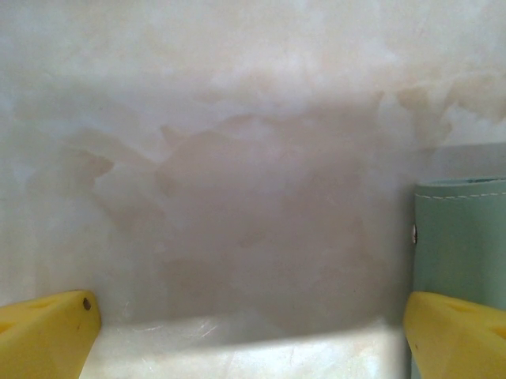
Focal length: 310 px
From the end effector fingertips to the card holder at <463, 236> it is 6.3 centimetres.
